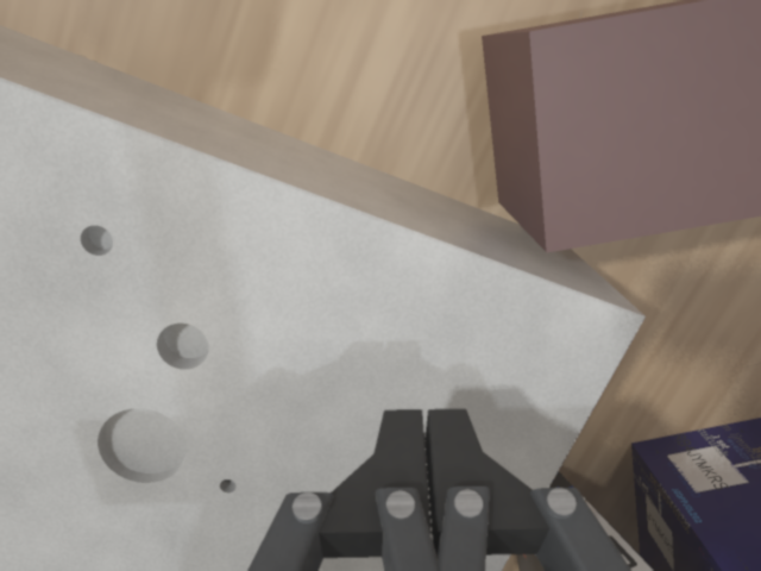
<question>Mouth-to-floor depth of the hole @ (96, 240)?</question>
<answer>0.5 cm</answer>
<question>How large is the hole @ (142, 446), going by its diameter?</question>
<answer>2.1 cm</answer>
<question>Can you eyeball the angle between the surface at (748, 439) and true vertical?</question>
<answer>0°</answer>
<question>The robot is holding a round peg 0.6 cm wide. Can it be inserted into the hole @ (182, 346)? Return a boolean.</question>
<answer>true</answer>
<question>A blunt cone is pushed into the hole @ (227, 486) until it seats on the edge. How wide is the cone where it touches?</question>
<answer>0.4 cm</answer>
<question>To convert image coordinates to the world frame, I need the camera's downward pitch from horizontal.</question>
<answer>70°</answer>
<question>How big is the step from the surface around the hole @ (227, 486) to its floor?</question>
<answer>0.4 cm</answer>
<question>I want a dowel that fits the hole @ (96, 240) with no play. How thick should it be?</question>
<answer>0.7 cm</answer>
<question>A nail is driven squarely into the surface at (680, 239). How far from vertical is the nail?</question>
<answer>0°</answer>
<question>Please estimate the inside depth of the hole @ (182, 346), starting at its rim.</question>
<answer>0.6 cm</answer>
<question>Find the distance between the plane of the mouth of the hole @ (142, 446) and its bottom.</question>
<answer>0.4 cm</answer>
